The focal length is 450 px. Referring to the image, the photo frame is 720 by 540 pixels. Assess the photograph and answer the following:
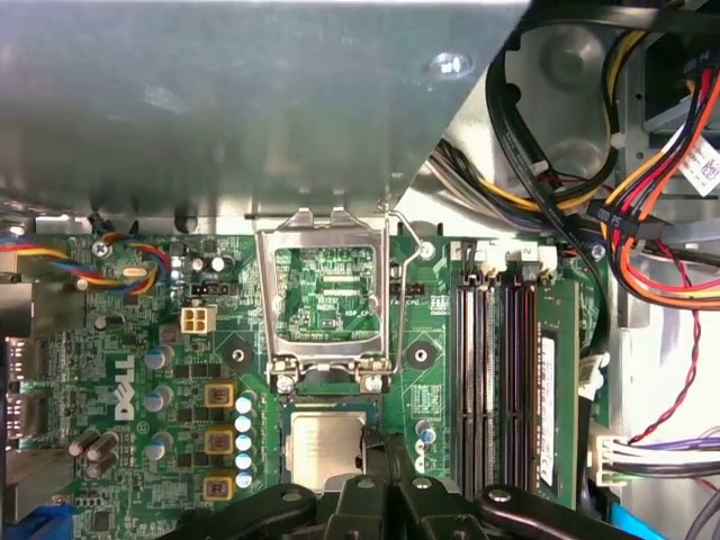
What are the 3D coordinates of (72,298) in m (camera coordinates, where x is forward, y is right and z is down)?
(0.175, -0.115, 0.009)

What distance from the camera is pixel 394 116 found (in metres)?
0.076

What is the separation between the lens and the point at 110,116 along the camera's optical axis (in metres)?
0.075

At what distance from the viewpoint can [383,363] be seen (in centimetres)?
18.3

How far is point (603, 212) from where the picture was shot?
158mm

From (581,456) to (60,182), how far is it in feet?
0.627

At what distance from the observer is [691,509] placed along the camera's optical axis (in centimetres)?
21.1

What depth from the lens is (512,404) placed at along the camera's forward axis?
18.2cm

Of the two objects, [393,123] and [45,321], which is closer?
[393,123]

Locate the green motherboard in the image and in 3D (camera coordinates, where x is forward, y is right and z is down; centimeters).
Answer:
(426, 326), at (18.8, 2.8, 2.2)

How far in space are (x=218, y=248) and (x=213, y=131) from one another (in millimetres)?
108

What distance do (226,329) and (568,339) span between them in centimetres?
13.2

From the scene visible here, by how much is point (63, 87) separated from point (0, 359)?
104 millimetres

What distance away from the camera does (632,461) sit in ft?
0.513

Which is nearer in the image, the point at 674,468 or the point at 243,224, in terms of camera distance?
the point at 674,468

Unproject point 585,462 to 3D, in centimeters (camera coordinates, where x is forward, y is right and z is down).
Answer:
(15.7, 8.0, 6.7)

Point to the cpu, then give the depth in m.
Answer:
[324,444], 0.178 m

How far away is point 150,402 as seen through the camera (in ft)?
0.572

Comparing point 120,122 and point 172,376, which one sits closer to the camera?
point 120,122
